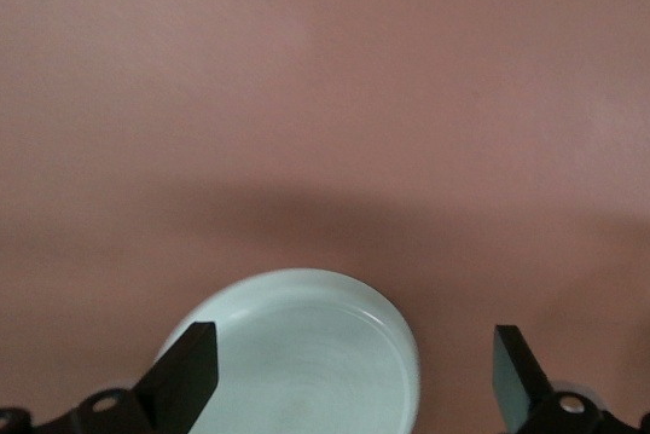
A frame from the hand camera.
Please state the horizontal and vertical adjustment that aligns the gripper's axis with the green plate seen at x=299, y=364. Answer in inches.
Left by 1.7 inches, then down by 2.9 inches.
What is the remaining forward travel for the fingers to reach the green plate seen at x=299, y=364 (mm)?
113 millimetres.
